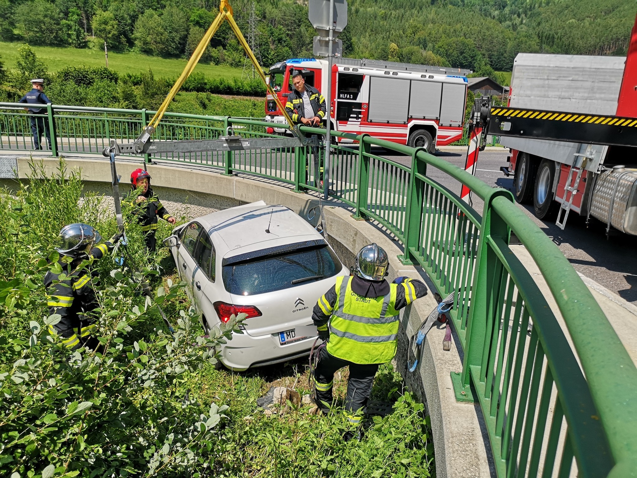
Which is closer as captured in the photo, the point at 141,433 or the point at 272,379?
the point at 141,433

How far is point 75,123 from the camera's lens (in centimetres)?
1067

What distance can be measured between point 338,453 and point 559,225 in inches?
196

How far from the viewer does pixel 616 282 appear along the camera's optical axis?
5441mm

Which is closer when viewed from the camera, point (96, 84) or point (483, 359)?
point (483, 359)

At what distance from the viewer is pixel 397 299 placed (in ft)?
12.3

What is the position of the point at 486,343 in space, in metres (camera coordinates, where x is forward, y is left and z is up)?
(2.59, -0.91, -0.56)

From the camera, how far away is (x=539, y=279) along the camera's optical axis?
4.83 metres

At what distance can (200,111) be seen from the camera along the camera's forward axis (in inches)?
2405

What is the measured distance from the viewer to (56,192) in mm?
6191

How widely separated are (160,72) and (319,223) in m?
81.7

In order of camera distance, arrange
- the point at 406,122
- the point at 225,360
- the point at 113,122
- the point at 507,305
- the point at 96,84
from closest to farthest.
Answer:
the point at 507,305, the point at 225,360, the point at 113,122, the point at 406,122, the point at 96,84

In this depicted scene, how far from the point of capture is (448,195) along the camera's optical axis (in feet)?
12.3

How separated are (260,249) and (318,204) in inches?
98.9

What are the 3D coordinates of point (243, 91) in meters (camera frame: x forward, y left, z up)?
(73.81, 11.52, 22.77)

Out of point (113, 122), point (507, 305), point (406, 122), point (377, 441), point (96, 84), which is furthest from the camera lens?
point (96, 84)

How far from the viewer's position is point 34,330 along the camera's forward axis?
2.03 m

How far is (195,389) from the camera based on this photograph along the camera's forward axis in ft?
14.1

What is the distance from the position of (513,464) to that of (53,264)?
7.96 feet

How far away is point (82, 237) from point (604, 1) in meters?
14.1

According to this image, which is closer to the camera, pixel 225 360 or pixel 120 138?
pixel 225 360

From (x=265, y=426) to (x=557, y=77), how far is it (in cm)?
866

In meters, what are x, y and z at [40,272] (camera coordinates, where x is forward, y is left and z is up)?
(2.70, 1.57, -0.19)
